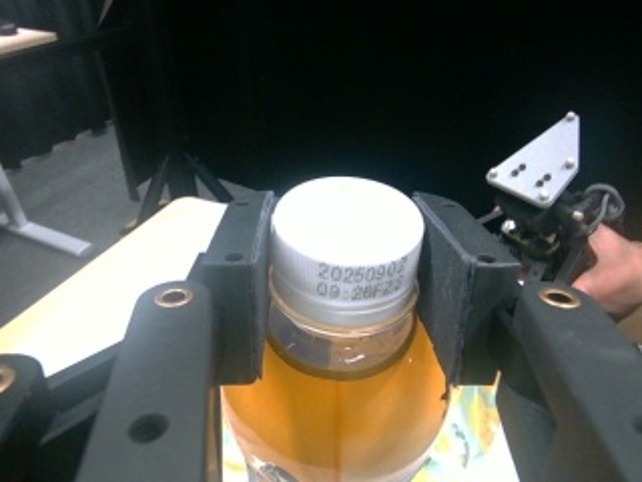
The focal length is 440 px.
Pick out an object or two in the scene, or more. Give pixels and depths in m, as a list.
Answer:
- bottle (344, 332): 0.088 m

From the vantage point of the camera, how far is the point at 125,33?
1.255 meters

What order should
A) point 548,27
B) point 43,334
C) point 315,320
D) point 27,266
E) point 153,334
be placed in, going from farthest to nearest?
point 27,266
point 548,27
point 43,334
point 315,320
point 153,334

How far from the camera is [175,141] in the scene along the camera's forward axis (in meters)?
1.483

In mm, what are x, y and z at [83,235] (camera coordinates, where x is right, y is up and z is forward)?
(-912, 19, 1646)

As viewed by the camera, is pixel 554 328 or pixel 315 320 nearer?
pixel 554 328

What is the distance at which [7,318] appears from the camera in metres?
1.322

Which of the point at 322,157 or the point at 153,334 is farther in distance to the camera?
the point at 322,157

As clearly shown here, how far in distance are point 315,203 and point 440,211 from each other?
1.10 inches

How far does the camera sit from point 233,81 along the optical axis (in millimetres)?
1377

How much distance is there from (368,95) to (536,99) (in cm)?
42.1

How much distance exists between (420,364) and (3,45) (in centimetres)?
146.0

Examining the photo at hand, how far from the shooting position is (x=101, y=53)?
4.012 ft

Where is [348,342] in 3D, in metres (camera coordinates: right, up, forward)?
(0.005, -0.021, 0.089)

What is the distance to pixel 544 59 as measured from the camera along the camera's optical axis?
962 millimetres

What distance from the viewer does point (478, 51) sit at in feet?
3.341

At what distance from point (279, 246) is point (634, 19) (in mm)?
1077

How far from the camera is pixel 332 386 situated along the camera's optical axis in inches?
3.68
